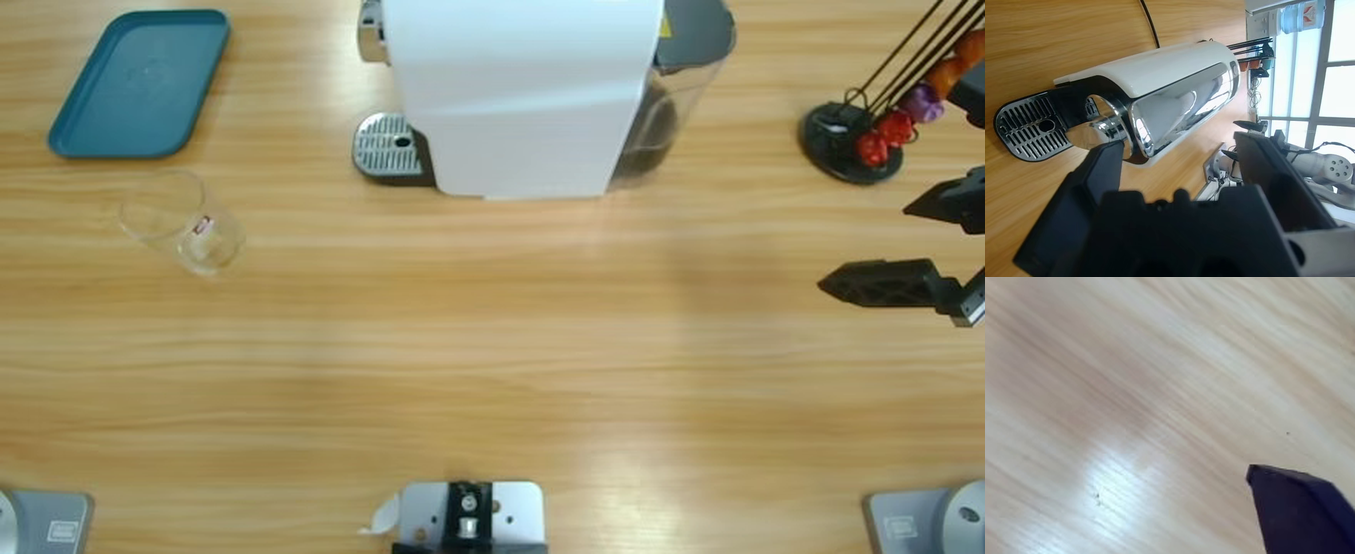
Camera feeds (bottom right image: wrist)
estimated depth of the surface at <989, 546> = 22.9 cm
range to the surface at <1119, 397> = 24.7 cm
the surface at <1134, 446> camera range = 24.9 cm
